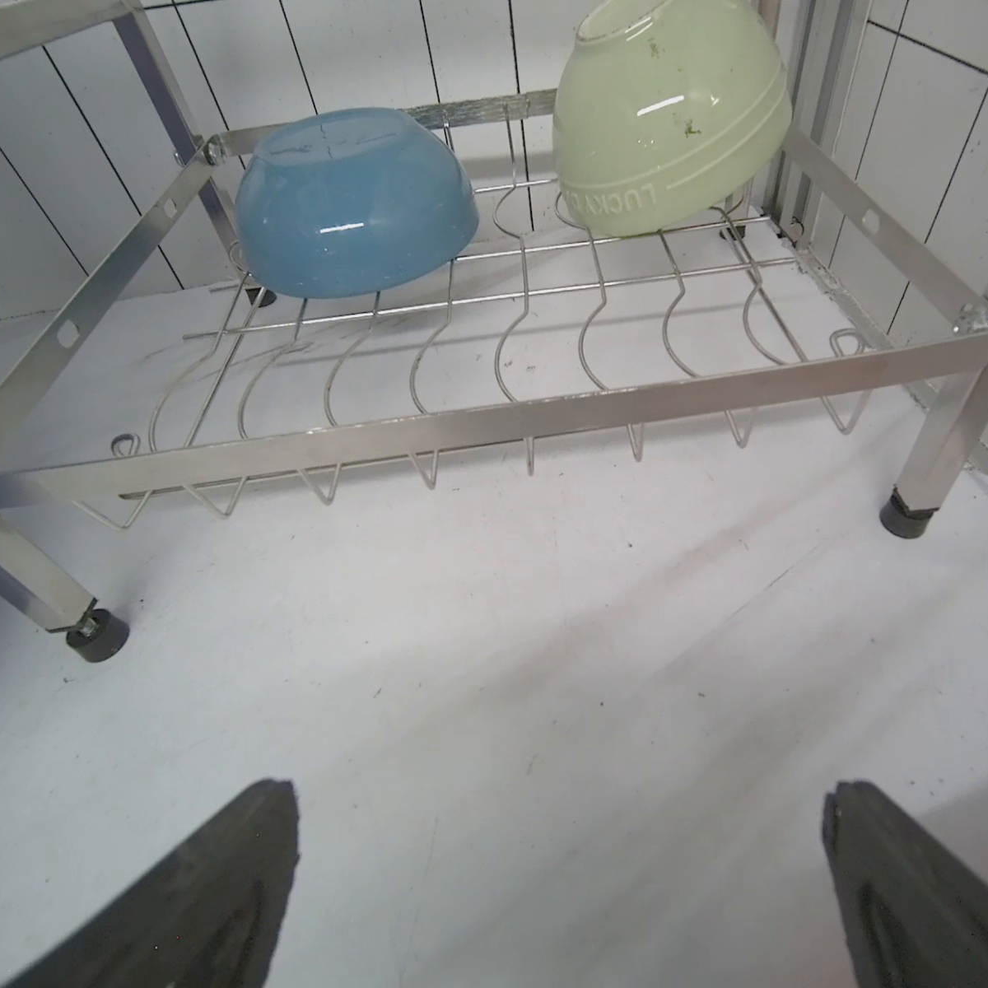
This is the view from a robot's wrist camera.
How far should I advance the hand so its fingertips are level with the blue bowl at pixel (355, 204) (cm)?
20 cm from the fingertips.
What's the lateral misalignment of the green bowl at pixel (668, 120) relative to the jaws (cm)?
Close to 4 cm right.
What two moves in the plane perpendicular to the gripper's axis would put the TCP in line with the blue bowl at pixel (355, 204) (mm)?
The gripper should go 90 mm left and 86 mm up.
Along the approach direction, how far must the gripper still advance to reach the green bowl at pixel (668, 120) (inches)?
8 in from the fingertips.
